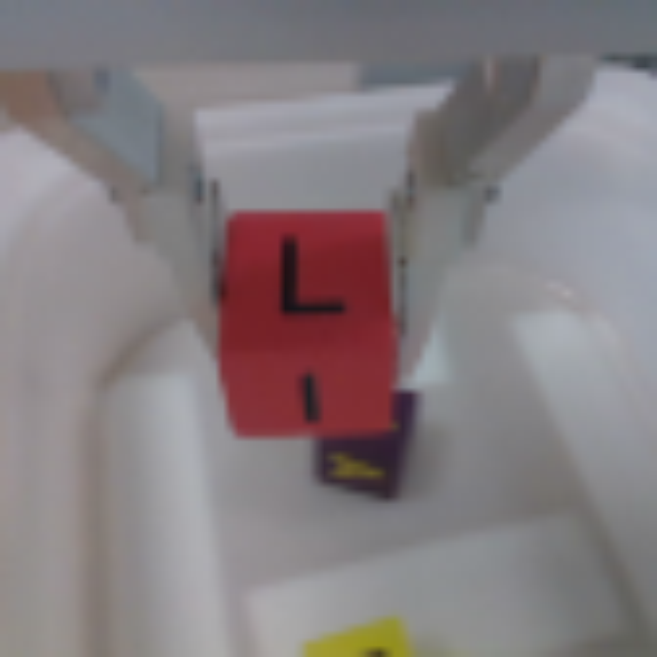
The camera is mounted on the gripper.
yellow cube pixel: (363, 637)
